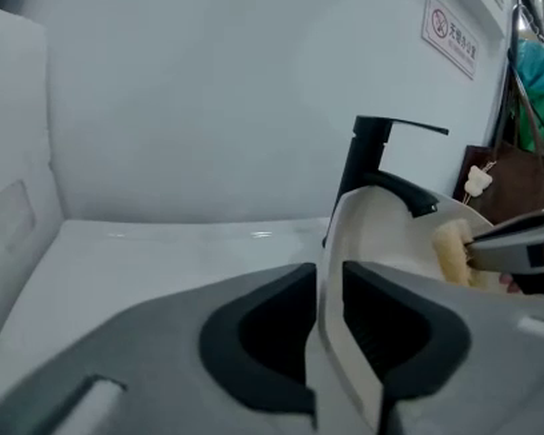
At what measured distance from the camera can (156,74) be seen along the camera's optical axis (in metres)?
0.192

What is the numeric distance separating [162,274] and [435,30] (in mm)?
597

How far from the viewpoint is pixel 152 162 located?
244mm

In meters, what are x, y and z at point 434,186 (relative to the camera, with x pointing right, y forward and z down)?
(0.408, 0.404, -0.063)

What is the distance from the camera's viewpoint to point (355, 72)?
0.764 ft

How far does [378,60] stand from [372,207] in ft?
0.799

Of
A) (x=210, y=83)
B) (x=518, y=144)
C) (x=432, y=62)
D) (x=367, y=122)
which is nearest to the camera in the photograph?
(x=367, y=122)

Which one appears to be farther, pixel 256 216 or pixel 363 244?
pixel 256 216

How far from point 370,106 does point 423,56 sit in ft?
0.569

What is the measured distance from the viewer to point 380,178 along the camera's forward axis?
7.22 inches

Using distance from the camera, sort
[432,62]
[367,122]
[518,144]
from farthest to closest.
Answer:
[518,144]
[432,62]
[367,122]

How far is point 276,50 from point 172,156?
0.618 ft

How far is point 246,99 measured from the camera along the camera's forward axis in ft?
0.756

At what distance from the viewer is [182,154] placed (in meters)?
0.248

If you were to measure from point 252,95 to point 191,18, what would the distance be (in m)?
0.121

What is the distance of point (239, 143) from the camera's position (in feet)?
0.847

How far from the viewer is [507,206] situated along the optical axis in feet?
0.931

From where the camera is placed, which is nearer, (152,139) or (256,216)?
(152,139)

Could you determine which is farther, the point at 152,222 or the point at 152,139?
the point at 152,222

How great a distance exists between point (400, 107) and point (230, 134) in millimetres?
301

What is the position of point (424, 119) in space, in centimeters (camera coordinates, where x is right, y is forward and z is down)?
(30.7, 29.9, -19.3)

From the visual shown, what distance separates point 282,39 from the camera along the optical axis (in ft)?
0.643

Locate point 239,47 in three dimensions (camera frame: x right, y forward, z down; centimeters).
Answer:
(-5.2, 19.4, -19.8)
